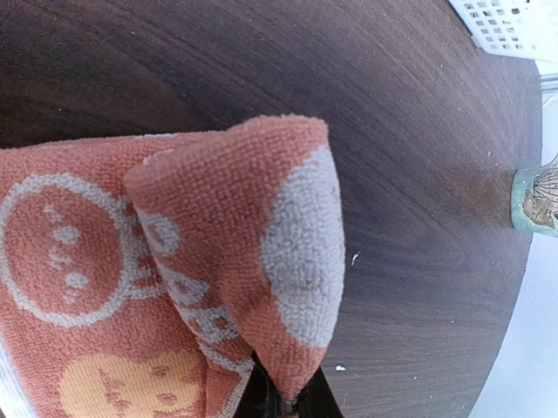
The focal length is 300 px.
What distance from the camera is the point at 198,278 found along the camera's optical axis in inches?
2.95

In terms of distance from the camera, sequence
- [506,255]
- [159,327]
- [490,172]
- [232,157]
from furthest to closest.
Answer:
[506,255], [490,172], [159,327], [232,157]

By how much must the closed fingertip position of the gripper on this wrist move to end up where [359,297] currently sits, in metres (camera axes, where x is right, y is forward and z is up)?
(0.041, 0.064, 0.004)

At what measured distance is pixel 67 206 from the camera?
69 mm

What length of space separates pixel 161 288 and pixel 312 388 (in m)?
0.055

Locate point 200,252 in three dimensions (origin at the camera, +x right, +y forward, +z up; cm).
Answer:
(-2.0, 7.0, -1.1)

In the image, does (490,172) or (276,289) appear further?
(490,172)

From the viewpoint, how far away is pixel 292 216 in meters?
0.064

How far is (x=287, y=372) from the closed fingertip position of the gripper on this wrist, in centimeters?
3.0

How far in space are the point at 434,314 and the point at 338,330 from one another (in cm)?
10.4

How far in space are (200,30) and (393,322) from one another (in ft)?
0.645

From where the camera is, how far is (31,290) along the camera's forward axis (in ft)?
0.215

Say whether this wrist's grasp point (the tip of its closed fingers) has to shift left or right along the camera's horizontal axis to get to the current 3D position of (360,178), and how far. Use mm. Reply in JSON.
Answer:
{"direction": "right", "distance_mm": 38}

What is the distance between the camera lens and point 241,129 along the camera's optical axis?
0.207 feet

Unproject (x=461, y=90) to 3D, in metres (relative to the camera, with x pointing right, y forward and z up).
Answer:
(0.149, 0.203, 0.098)

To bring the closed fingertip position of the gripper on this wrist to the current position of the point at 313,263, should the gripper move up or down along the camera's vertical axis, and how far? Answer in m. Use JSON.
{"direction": "up", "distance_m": 0.042}

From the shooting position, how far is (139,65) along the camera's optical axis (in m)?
0.094

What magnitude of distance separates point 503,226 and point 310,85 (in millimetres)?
282

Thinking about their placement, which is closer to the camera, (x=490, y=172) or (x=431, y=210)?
(x=431, y=210)

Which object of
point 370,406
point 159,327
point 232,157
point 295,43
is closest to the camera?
point 232,157

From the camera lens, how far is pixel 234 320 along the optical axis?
0.077 meters

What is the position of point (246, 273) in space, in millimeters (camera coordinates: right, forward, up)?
(-9, 68, -15)

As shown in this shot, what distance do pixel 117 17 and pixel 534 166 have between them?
1.689 feet

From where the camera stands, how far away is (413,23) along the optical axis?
169 millimetres

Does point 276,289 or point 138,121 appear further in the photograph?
point 138,121

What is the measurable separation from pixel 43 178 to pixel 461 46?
301 millimetres

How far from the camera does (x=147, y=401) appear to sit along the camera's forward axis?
8.8 cm
